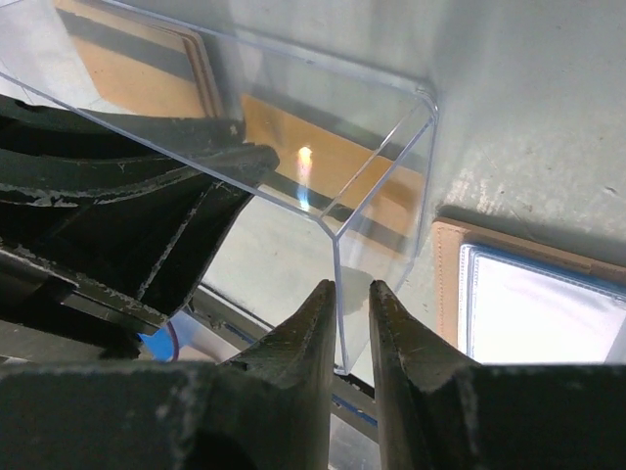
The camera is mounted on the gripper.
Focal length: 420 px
Prompt: Guess how far the point at [178, 152] is from the lens. (Unit: millimeters) Leave out the unit.
Response: 165

Prompt: Estimate depth: the point at [171, 164]. (Unit: millimeters) Leave out the unit.
Response: 146

Prompt: What's the distance from my viewpoint to the point at [471, 56] (millimeters)? Leave out the unit.
Response: 114

Prompt: Q: distance between the point at [178, 152] and the point at [594, 89] (millimeters)? Leave out the unit.
Response: 138

Prompt: Need depth of the point at [594, 89] from the camera. (Unit: millimeters) Leave out the unit.
Response: 100

Prompt: In this image, which is closer: the point at [116, 243] or the point at [566, 83]?
Response: point at [566, 83]

